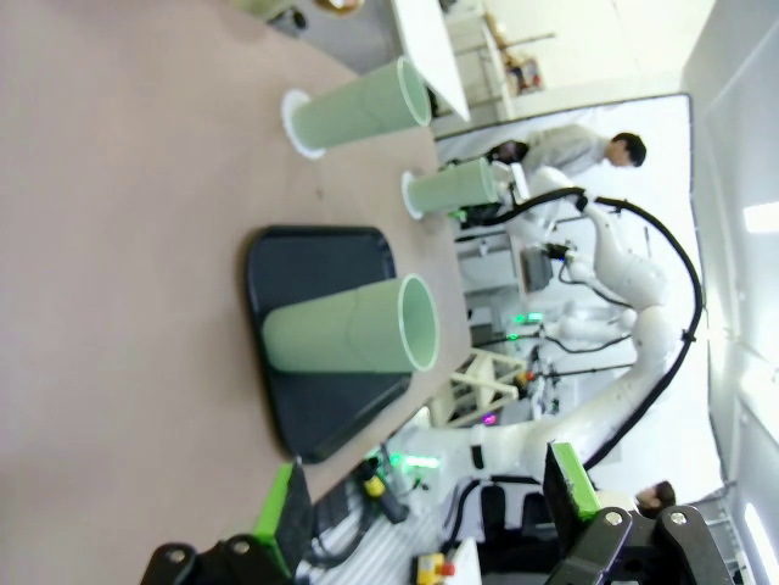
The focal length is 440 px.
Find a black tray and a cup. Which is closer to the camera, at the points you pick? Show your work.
Black tray: pixel (296, 265), depth: about 50.3 cm
Cup: pixel (371, 328), depth: about 36.7 cm
Compare the depths: 36.7 < 50.3
Answer: cup
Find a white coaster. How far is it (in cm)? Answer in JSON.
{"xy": [293, 98], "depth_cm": 53.4}
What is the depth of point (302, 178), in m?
0.537
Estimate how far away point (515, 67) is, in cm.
360.0
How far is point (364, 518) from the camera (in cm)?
81.0
